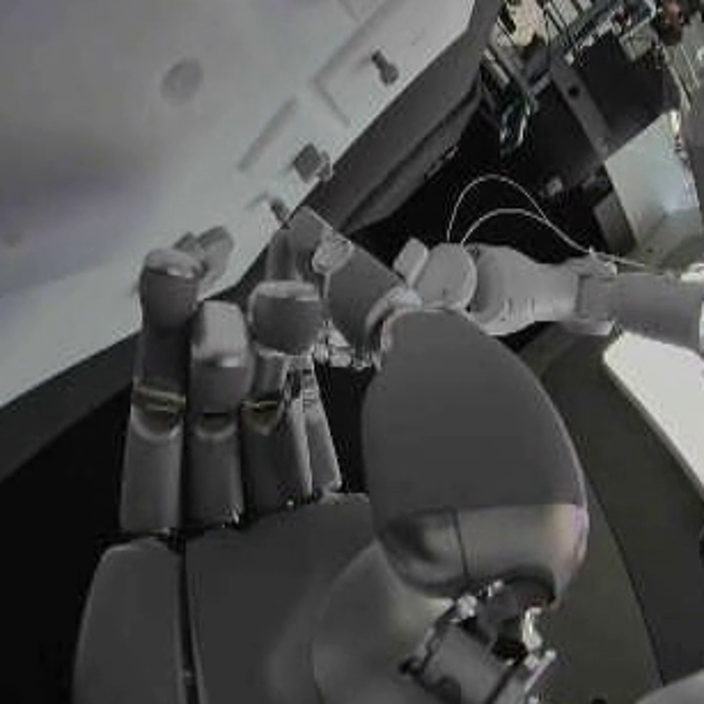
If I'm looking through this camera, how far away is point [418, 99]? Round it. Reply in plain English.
Point [418, 99] sits about 0.38 m away.
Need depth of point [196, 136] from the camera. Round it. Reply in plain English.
I'd say 0.12 m.
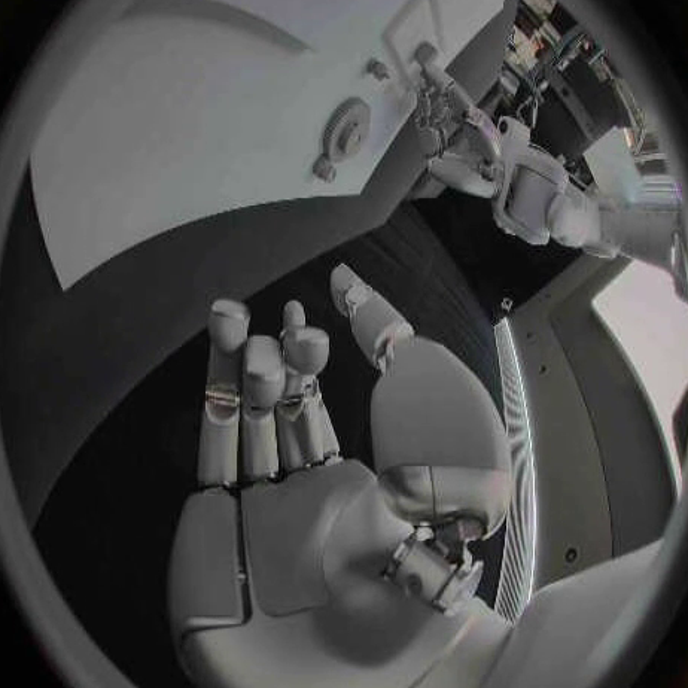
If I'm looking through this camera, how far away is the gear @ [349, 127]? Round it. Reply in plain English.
The gear @ [349, 127] sits about 0.15 m away.
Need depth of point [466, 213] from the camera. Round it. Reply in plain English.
I'd say 2.11 m.
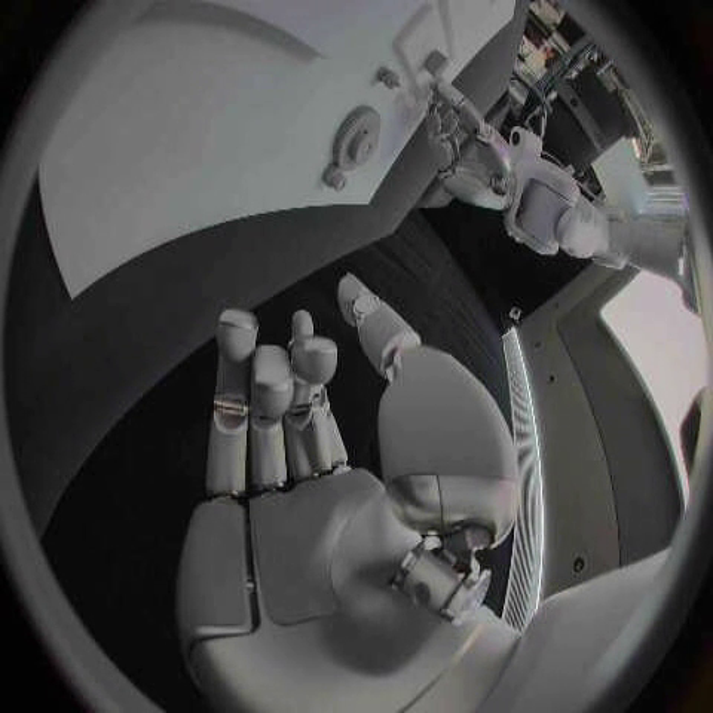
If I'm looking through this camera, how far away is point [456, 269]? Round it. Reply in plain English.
Point [456, 269] sits about 2.21 m away.
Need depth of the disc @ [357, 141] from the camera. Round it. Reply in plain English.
I'd say 0.15 m.
